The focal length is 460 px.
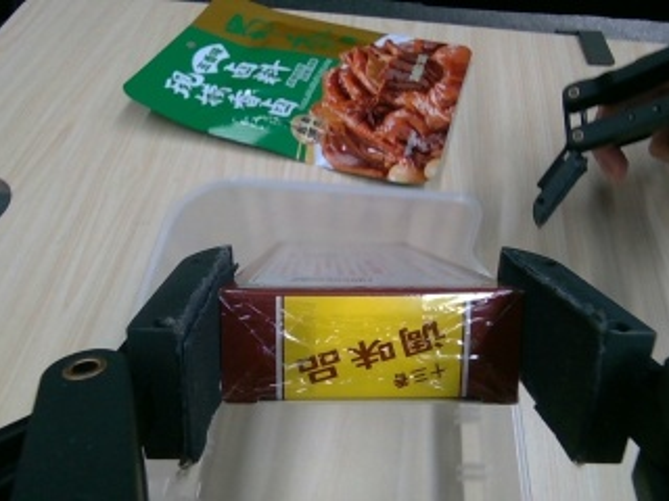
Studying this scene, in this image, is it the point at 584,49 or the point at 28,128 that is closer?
the point at 28,128

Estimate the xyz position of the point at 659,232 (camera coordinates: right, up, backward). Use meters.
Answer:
(0.205, 0.011, -0.288)

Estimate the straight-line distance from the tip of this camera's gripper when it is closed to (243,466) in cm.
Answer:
14.3

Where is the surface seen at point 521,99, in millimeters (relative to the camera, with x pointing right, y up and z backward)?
(144, 117, -351)

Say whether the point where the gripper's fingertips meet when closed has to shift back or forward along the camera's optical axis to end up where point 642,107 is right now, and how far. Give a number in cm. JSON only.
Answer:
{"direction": "forward", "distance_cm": 10.2}

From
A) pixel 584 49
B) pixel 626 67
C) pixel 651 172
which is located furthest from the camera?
pixel 584 49

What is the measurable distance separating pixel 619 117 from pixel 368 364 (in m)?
0.211

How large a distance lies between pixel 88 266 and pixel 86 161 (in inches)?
3.44

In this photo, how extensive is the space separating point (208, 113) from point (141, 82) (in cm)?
5.4

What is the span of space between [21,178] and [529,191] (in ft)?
1.124

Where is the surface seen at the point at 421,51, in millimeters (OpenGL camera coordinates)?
(70, 162, -368)

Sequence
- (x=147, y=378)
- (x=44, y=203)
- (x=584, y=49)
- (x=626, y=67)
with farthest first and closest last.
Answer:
(x=584, y=49) > (x=44, y=203) > (x=626, y=67) > (x=147, y=378)

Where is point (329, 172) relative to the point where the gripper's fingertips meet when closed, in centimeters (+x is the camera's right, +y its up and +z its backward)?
(-1.1, 6.1, -19.7)

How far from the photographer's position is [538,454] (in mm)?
219

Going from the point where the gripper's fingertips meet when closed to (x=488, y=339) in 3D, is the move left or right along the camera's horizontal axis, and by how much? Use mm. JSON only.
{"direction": "right", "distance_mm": 19}

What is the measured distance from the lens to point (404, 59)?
35.8 centimetres

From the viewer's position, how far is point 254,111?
1.060ft

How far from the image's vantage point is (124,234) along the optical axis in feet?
0.920

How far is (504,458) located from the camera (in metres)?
0.217

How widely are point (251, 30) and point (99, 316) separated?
0.265 metres

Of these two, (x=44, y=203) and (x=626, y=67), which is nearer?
(x=626, y=67)

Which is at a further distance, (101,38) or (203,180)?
(101,38)

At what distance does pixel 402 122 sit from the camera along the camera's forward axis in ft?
1.055

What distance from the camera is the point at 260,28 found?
1.255ft

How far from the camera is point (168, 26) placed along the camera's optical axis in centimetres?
39.8

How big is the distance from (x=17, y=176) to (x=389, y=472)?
0.302m

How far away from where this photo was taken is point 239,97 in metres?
0.332
